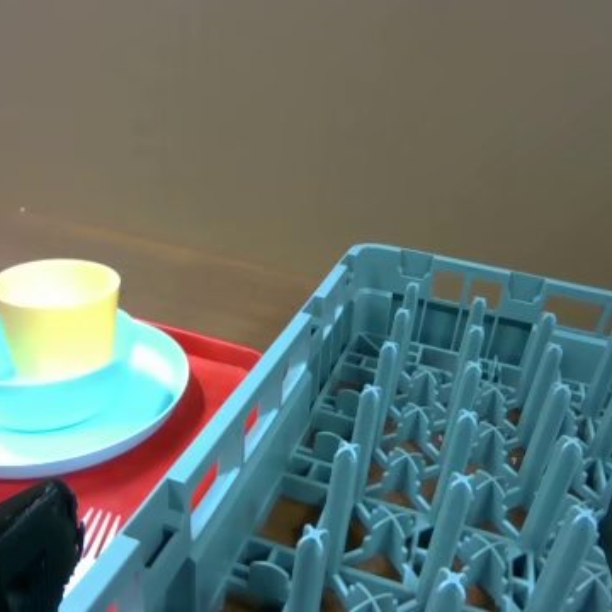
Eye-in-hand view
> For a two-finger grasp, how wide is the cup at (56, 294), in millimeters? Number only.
68
